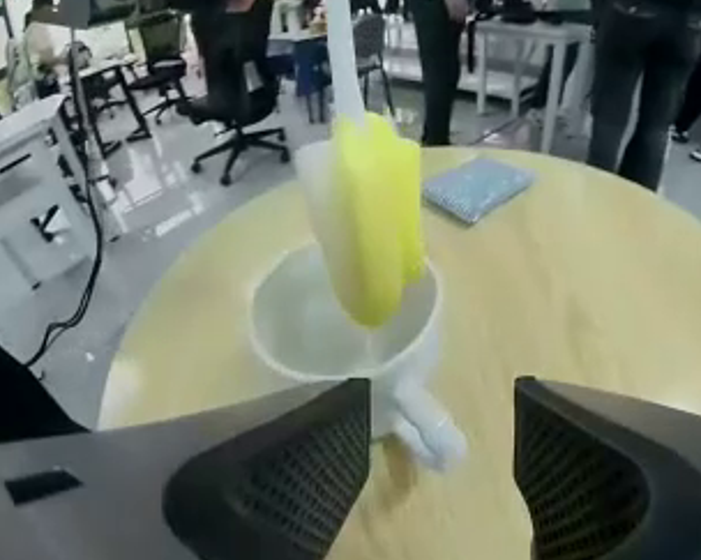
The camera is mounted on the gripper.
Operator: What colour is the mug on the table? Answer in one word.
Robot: White
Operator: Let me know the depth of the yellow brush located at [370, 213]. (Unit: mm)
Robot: 135 millimeters.
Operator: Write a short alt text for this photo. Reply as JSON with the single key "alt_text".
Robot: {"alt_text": "A sponge brush held over a mug on a round wooden table, with gripper jaws in the foreground and people standing in the background"}
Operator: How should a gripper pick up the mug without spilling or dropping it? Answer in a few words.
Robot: Grip the handle firmly, keep upright
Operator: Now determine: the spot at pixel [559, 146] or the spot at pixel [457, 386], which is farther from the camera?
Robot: The spot at pixel [559, 146].
